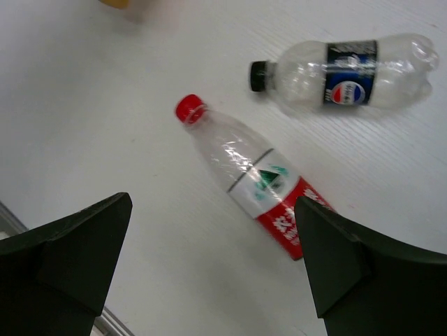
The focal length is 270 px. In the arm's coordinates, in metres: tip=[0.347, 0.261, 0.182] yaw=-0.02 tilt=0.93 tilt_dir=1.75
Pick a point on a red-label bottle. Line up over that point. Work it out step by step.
Red-label bottle: at (254, 179)
Spot straight below the gripper: (247, 192)
Offset right in the image ~ 0.007 m
Offset up in the image ~ 0.012 m
Image right, in the arm's axes = (cos(yaw), sin(yaw)) = (cos(-0.02), sin(-0.02)) = (1.000, -0.020)
Image up, in the arm's axes = (-sin(yaw), cos(yaw)) = (0.020, 1.000)
Move = offset right * image right + offset up * image up = 0.007 * (1.000, -0.020) + 0.012 * (0.020, 1.000) = (0.007, 0.012) m
New position = tip + move = (0.347, 0.261) + (0.007, 0.012) = (0.354, 0.273) m
Length of the move = sqrt(0.007**2 + 0.012**2) = 0.014 m
Lined up before the move (within 0.02 m)? 0.014 < 0.02, so yes
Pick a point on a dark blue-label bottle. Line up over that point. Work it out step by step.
Dark blue-label bottle: at (349, 70)
Spot straight below the gripper: (247, 192)
Offset right in the image ~ 0.088 m
Offset up in the image ~ 0.107 m
Image right, in the arm's axes = (cos(yaw), sin(yaw)) = (cos(-0.02), sin(-0.02)) = (1.000, -0.020)
Image up, in the arm's axes = (-sin(yaw), cos(yaw)) = (0.020, 1.000)
Move = offset right * image right + offset up * image up = 0.088 * (1.000, -0.020) + 0.107 * (0.020, 1.000) = (0.090, 0.105) m
New position = tip + move = (0.347, 0.261) + (0.090, 0.105) = (0.437, 0.366) m
Length of the move = sqrt(0.090**2 + 0.105**2) = 0.138 m
Lined up before the move (within 0.02 m)? 0.138 >= 0.02, so no
